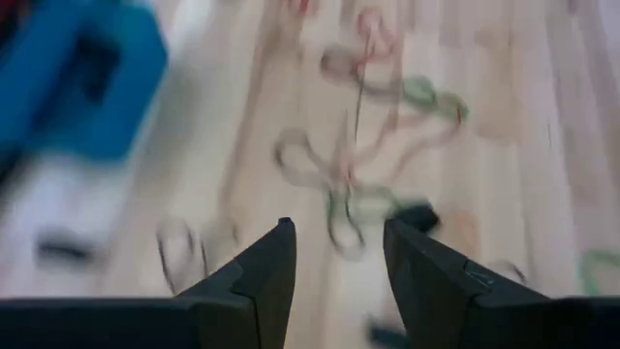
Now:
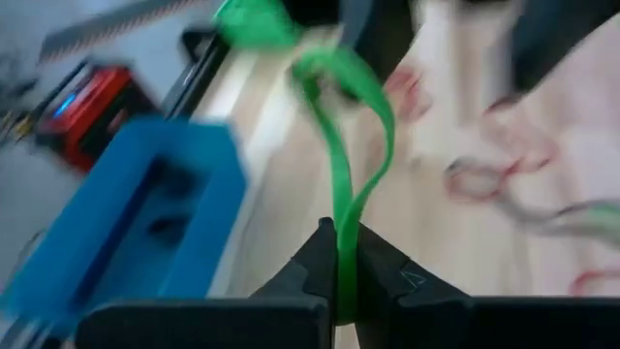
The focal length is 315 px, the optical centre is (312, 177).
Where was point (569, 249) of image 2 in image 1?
[386, 109]
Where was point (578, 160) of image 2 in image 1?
[409, 54]
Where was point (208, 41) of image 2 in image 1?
out of view
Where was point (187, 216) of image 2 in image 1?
[117, 81]
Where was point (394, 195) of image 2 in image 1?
[282, 72]
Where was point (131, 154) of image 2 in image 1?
[59, 24]
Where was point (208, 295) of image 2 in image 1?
[137, 137]
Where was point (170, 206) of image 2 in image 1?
[101, 74]
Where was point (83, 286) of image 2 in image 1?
[29, 130]
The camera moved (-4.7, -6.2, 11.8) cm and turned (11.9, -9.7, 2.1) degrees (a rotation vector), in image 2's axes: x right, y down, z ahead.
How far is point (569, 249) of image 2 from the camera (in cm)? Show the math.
Same point in image 1: (386, 109)
Lens distortion: small
Corrected for the turn = (386, 109) rotated by (-11.9, 9.7, -2.1) degrees = (441, 170)
Shift in x = 441 − 569 = -128 px
Pixels from centre = 441 − 312 = 129 px
Depth = (focal length × move right − pixels from centre × move ahead) ÷ shift = (315 × (-4.7) − 129 × 11.8) ÷ (-128) = (-1480.5 − 1522.2) ÷ (-128) = -3002.7 ÷ (-128) = 23.5 cm
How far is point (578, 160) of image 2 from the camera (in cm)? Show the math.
Same point in image 1: (409, 54)
Lens distortion: small
Corrected for the turn = (409, 54) rotated by (-11.9, 9.7, -2.1) degrees = (460, 115)
Shift in x = 460 − 578 = -118 px
Pixels from centre = 460 − 312 = 148 px
Depth = (focal length × move right − pixels from centre × move ahead) ÷ shift = (315 × (-4.7) − 148 × 11.8) ÷ (-118) = (-1480.5 − 1746.4) ÷ (-118) = -3226.9 ÷ (-118) = 27.3 cm
